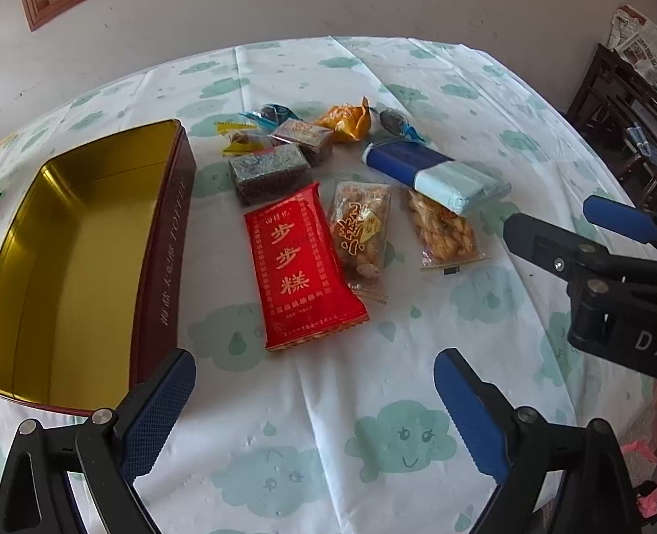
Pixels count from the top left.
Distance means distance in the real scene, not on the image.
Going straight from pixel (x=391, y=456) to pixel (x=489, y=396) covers 3.9 in.
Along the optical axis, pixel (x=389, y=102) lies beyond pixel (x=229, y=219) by 3.9 in.
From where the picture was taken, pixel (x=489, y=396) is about 3.0 in away.
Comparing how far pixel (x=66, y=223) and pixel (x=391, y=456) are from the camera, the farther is pixel (x=66, y=223).
